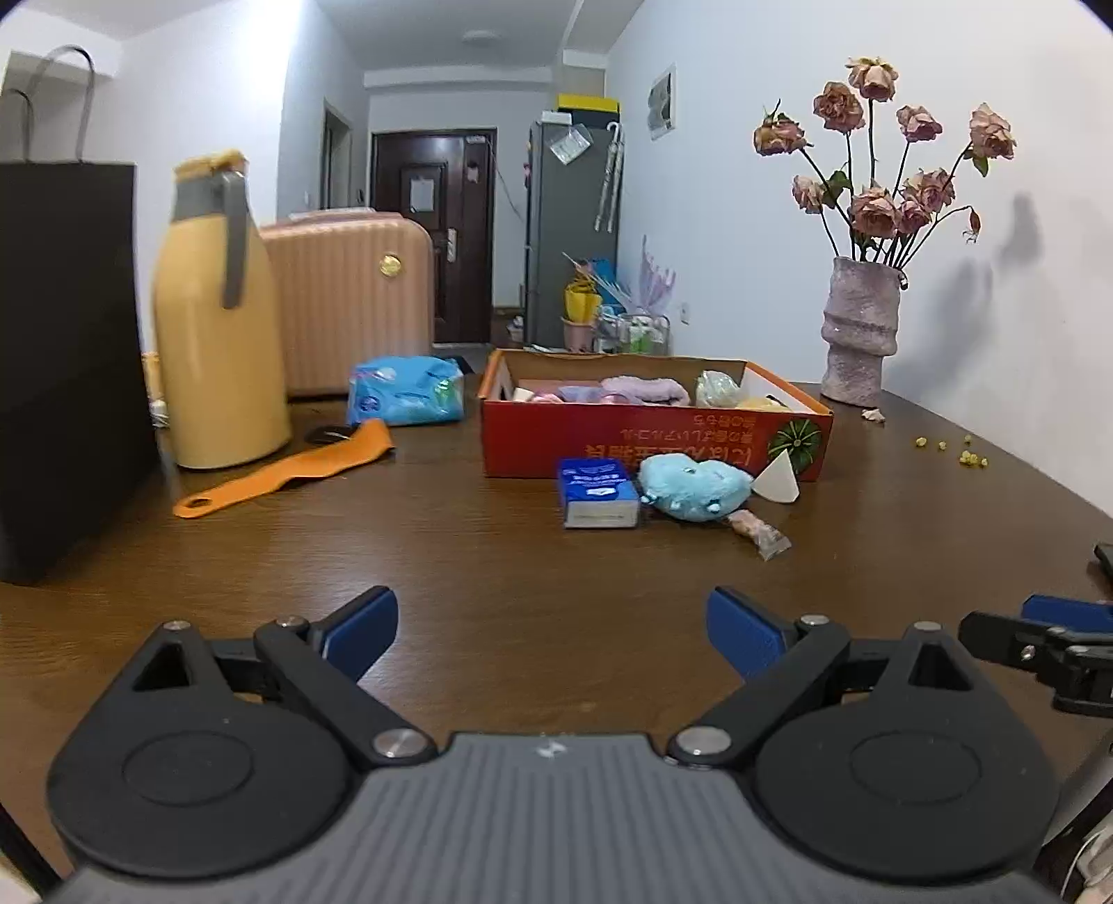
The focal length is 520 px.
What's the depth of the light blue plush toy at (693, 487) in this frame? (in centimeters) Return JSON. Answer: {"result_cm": 37.2}
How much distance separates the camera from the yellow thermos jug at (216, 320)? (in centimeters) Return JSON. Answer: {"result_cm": 38.8}
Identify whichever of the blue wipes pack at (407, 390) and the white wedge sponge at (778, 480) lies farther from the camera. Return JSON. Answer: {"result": "blue wipes pack"}
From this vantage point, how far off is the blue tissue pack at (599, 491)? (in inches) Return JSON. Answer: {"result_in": 14.8}
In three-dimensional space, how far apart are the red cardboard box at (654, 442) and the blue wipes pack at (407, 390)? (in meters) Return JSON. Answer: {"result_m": 0.280}
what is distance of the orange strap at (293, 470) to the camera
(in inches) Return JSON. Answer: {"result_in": 17.1}
